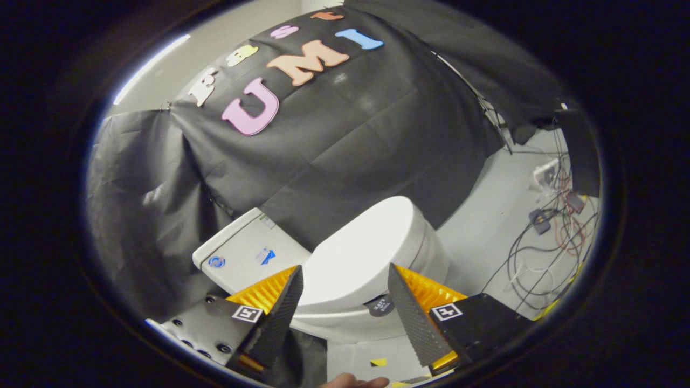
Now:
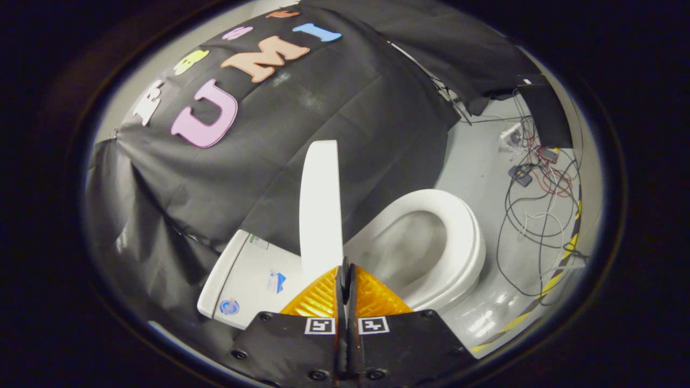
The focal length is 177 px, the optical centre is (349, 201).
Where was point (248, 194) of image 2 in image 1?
[273, 182]
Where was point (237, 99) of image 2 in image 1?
[279, 98]
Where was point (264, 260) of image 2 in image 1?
[264, 236]
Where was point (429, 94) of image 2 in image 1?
[469, 115]
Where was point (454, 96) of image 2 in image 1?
[501, 120]
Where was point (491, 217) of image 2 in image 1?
[490, 259]
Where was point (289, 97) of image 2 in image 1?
[324, 102]
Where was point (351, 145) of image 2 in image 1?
[372, 156]
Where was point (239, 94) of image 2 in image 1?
[281, 94]
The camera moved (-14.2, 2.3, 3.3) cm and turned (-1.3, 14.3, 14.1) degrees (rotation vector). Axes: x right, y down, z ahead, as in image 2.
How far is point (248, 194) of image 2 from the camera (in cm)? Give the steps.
Same point in image 1: (273, 182)
Lens distortion: too large to triangulate
Depth by eye ≈ 61.6 cm
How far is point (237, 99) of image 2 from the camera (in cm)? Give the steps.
Same point in image 1: (279, 98)
Lens distortion: too large to triangulate
Depth by eye ≈ 50.0 cm
